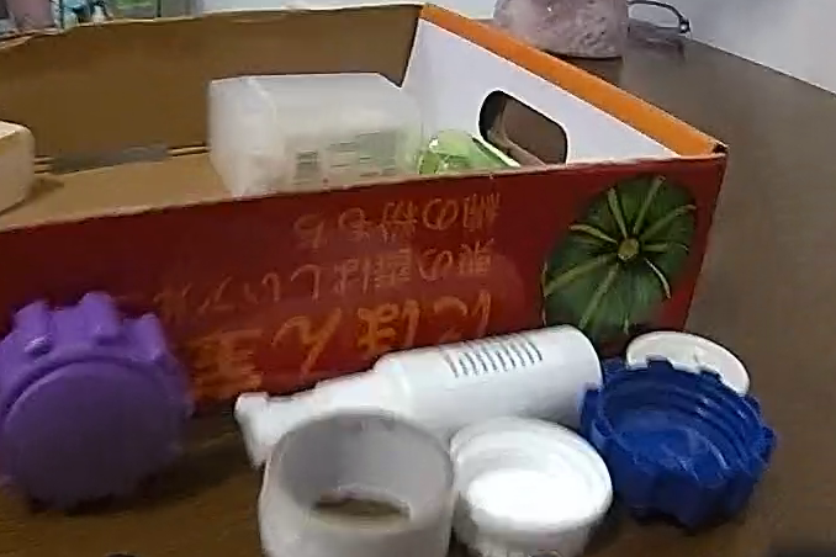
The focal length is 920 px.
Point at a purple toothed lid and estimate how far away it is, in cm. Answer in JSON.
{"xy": [75, 415], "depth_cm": 20.3}
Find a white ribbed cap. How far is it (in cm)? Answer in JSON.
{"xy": [529, 491], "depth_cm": 21.3}
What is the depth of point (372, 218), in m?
0.232
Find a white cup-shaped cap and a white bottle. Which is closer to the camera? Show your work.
White cup-shaped cap: pixel (354, 530), depth ≈ 18.5 cm
White bottle: pixel (451, 376), depth ≈ 23.5 cm
Comparison: 18.5 < 23.5
Answer: white cup-shaped cap
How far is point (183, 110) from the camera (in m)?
0.422
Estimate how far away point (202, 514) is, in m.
0.225
